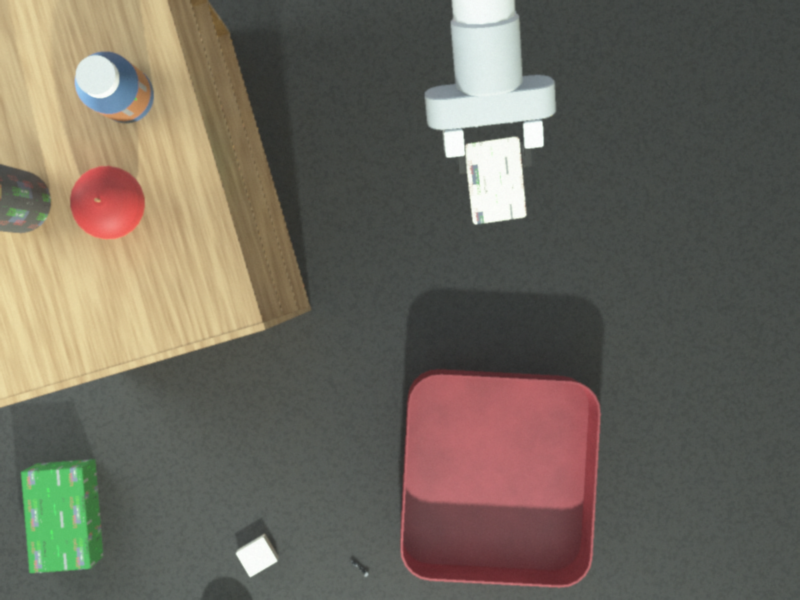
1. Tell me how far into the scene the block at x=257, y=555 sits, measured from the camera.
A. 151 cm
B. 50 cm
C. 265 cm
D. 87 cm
A
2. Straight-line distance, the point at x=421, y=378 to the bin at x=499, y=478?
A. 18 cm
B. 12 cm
A
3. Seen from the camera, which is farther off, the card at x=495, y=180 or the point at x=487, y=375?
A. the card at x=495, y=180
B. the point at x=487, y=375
B
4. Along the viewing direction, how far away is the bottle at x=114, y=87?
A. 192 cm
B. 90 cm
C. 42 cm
B
